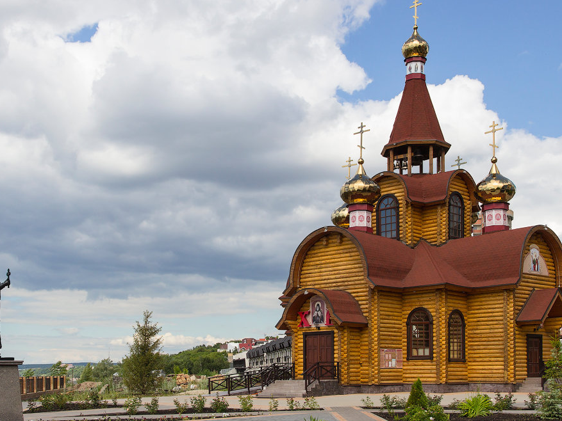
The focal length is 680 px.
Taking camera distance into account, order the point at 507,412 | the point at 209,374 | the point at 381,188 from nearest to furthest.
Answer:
1. the point at 507,412
2. the point at 381,188
3. the point at 209,374

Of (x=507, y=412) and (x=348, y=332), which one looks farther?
(x=348, y=332)

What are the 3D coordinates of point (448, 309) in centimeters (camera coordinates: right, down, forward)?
(553, 330, 2268)

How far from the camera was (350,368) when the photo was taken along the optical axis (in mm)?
22324

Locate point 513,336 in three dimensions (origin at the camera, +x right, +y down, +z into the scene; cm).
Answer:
(756, 412, 2232)

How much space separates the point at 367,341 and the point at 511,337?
15.2ft

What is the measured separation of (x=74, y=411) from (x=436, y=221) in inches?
610

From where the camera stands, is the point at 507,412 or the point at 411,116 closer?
the point at 507,412

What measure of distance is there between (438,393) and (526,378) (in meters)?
3.20

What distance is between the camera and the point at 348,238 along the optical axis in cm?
2341

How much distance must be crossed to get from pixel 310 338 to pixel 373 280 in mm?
3094

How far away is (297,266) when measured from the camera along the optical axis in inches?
977

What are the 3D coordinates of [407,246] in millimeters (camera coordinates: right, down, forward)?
(4719, 1333, 25603)

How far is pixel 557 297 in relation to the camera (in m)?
23.0

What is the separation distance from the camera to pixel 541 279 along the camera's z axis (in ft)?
80.0

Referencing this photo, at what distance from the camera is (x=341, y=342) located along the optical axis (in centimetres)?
2234

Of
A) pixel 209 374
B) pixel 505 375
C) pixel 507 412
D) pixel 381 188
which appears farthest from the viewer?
pixel 209 374

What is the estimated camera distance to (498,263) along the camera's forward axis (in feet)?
75.4

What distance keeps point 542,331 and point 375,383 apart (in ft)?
21.2

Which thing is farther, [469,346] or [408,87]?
[408,87]

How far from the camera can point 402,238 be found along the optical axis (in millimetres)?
26228

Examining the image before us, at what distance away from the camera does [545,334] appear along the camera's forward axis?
79.3 ft

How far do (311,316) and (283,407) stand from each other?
6.73 meters
